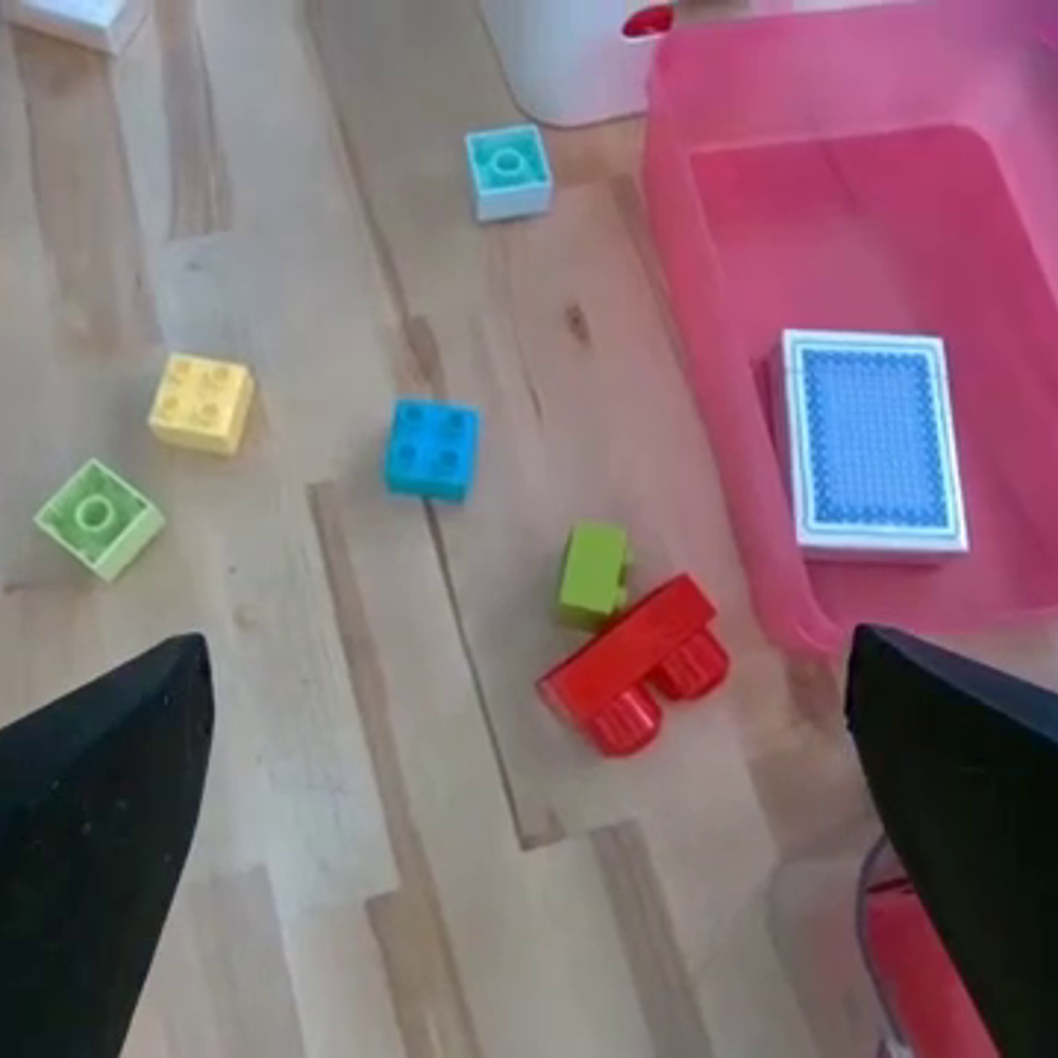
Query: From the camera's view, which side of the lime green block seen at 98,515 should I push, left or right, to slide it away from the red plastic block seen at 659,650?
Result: right
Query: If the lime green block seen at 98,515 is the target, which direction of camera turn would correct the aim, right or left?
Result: left
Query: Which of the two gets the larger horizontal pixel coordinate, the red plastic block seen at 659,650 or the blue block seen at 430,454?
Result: the red plastic block
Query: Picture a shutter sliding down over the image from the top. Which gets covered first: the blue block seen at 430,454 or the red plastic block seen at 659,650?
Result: the blue block
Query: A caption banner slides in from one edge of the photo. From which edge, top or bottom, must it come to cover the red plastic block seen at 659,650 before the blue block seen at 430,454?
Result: bottom
